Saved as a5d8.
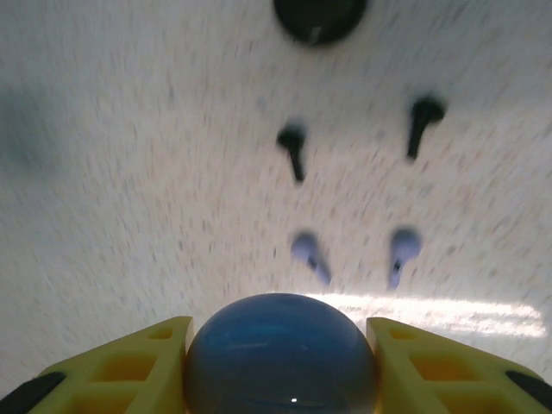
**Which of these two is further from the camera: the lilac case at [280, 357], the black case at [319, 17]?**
black case

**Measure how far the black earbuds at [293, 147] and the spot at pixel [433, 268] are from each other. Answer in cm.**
10.5

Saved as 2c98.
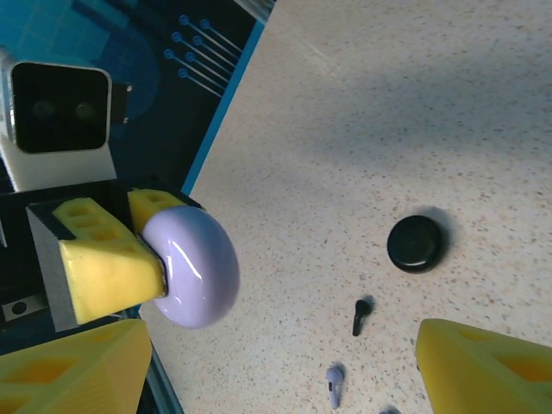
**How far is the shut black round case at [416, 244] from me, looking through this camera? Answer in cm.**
27.1

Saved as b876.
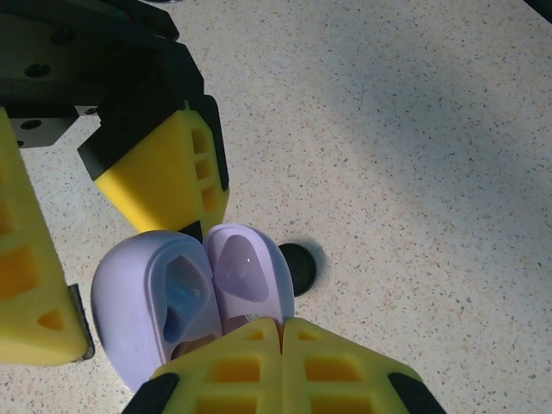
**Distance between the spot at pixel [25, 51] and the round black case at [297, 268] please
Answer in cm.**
24.6

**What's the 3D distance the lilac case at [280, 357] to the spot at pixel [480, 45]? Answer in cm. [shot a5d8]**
17.2

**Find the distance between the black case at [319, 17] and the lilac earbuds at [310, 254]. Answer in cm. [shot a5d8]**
12.7

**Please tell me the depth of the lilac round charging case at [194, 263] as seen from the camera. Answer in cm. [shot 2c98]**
11.8

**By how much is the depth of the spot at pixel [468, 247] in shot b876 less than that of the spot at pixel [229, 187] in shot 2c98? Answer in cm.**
26.6

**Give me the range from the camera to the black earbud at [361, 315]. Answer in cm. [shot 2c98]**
29.7

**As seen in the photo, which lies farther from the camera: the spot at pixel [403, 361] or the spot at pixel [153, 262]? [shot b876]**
spot at pixel [403, 361]

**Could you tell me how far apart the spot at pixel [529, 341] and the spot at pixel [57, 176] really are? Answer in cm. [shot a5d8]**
34.3

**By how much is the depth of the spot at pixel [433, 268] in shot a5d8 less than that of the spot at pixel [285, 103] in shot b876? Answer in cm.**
18.3

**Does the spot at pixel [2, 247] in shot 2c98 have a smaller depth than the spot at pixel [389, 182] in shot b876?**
Yes

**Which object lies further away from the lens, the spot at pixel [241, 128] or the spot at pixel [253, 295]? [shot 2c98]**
spot at pixel [241, 128]

